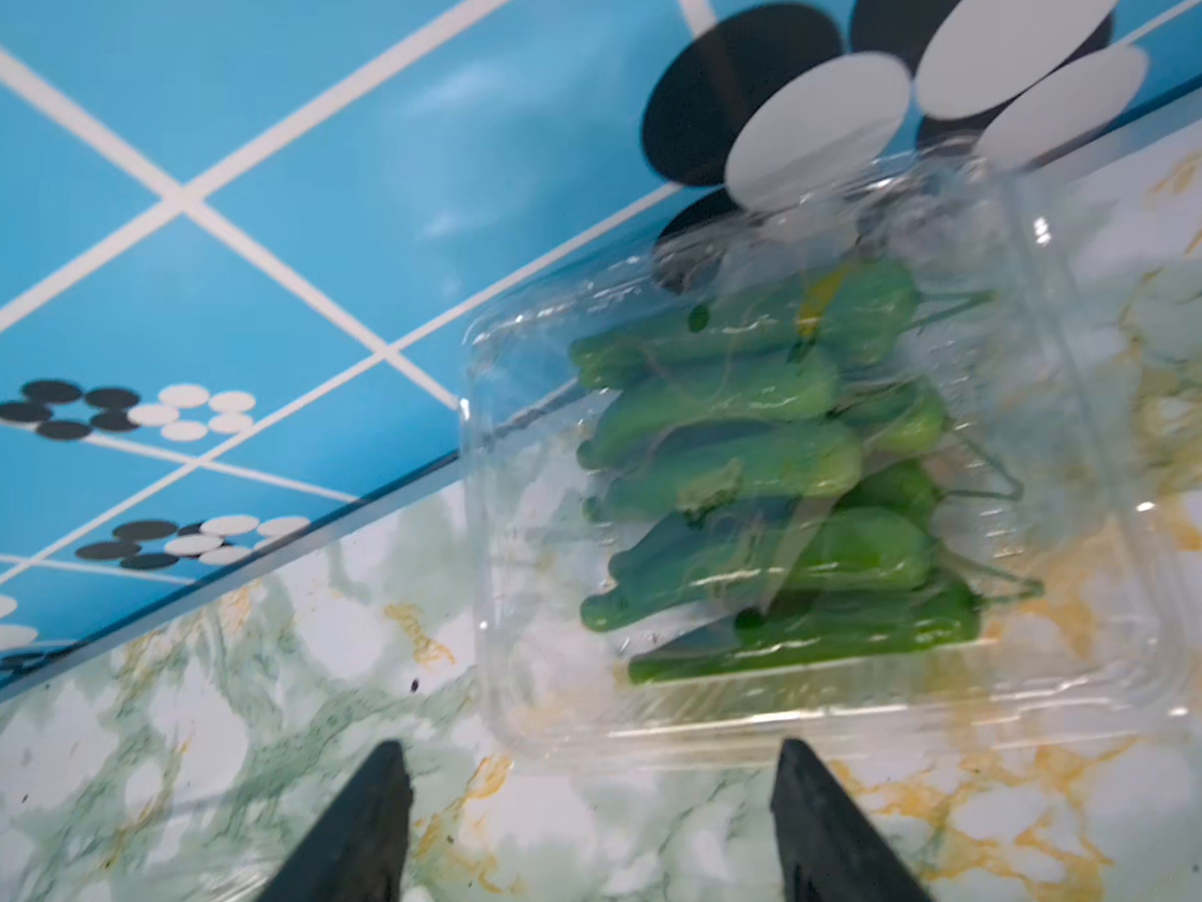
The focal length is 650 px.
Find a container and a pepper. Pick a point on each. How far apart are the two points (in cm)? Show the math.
Container: pixel (1076, 659), depth ≈ 18.1 cm
Pepper: pixel (843, 308), depth ≈ 18.6 cm
Offset across the image ≈ 11.1 cm
Depth offset = 18.6 − 18.1 = 0.5 cm
Total distance = √(offset across the image² + depth offset²) = √(11.1² + 0.5²) = 11.1 cm
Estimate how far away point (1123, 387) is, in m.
0.190
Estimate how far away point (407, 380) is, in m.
0.249
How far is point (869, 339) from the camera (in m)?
0.187
